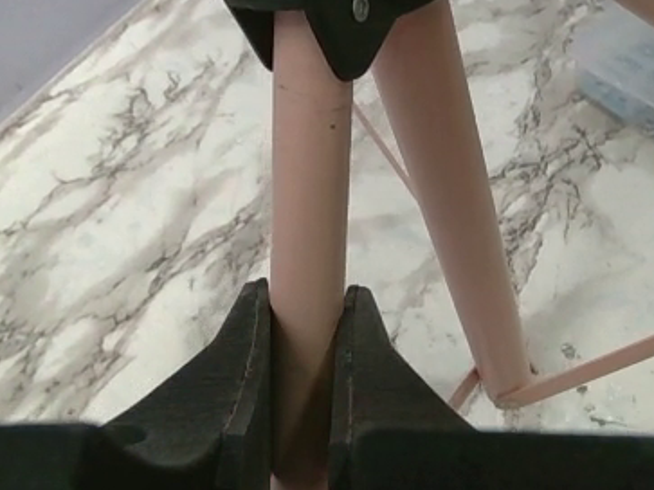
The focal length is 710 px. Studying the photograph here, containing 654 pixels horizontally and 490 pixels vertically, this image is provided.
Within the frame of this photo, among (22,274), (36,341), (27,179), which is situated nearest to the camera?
(36,341)

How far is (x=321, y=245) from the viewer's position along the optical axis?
0.388 ft

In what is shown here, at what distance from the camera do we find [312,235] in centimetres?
11.7

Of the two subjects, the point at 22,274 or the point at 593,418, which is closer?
the point at 593,418

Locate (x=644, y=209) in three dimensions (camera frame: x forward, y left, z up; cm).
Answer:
(38.0, -17.4, 1.9)

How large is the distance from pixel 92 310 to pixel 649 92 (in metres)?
0.340

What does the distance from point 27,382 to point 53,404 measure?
2.3cm

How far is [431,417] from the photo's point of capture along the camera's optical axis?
8.1 centimetres

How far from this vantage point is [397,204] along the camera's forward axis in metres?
0.415

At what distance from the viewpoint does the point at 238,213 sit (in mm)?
435

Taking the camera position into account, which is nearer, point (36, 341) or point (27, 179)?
point (36, 341)

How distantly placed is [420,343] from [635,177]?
158 millimetres

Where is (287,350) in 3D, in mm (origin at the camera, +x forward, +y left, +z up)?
(107, 6, -16)

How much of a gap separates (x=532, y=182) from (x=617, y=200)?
4.7cm

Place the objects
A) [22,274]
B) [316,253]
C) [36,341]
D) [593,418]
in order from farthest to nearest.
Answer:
[22,274] > [36,341] > [593,418] > [316,253]

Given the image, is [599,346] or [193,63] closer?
[599,346]

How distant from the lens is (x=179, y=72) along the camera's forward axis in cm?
53.0

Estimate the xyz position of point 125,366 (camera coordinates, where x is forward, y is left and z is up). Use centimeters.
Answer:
(38.5, 10.8, -6.5)

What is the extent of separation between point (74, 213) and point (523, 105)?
0.297 metres

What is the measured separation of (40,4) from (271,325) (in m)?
0.509

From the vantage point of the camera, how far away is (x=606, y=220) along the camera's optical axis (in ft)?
1.248

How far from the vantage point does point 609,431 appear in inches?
12.09

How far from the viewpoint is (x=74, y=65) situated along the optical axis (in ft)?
1.841
